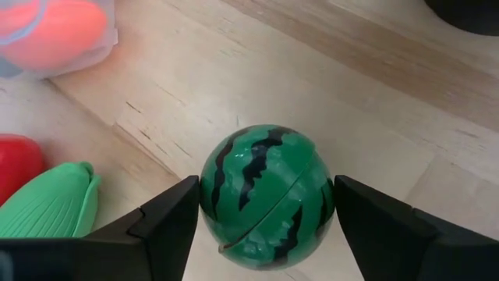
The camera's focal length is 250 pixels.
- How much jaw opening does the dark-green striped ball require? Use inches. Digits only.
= 2.1
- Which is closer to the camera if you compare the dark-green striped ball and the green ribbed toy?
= dark-green striped ball
